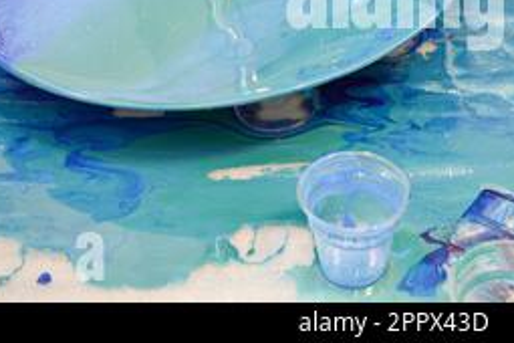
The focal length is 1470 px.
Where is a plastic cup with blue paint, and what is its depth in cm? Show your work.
Position in the image: (353, 214)
Edges: (353, 152), (353, 287)
Span in the image = 287 - 152 = 135 px
True span ≈ 10.2 cm
Distance = focal length * true span / span in the image = 1470 * 10.2 / 135 = 111.1 cm
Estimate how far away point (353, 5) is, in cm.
123.4
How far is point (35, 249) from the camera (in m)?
1.099
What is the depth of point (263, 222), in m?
1.125
